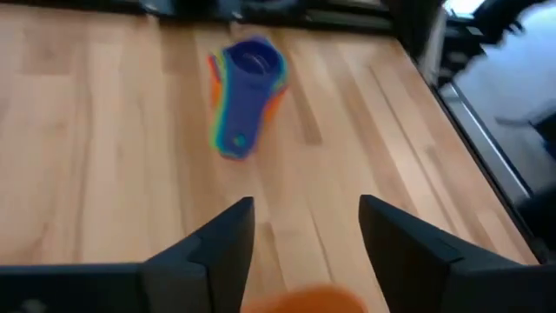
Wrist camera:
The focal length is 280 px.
proximity winner the spot at column 30, row 242 vs the spot at column 251, row 42: The spot at column 30, row 242.
nearest pick (the spot at column 330, row 15, the spot at column 42, row 216): The spot at column 42, row 216.
the spot at column 421, row 294 z distance from camera: 6.7 centimetres.
camera depth of the spot at column 29, row 46: 30.7 centimetres.
d(the spot at column 421, row 294, the spot at column 29, row 46): 42.3 centimetres.
